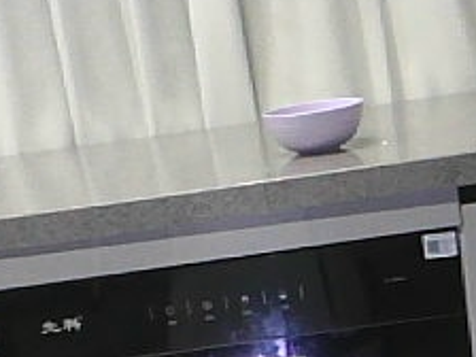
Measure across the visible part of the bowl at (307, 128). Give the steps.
Actual size ≈ 11.0 cm
Endpoints: (272, 133), (358, 121)
Size in pixels = sqrt((358 - 272)^2 + (133 - 121)^2) = 87 px
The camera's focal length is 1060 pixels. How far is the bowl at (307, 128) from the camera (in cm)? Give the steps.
Distance = focal length * actual size / size in pixels = 1060 * 11.0 / 87 = 134.0 cm
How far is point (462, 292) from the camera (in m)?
1.286
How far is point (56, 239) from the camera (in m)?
1.247
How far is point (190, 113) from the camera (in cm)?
184.2
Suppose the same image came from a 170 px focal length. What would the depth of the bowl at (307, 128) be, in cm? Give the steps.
Distance = focal length * actual size / size in pixels = 170 * 11.0 / 87 = 21.5 cm
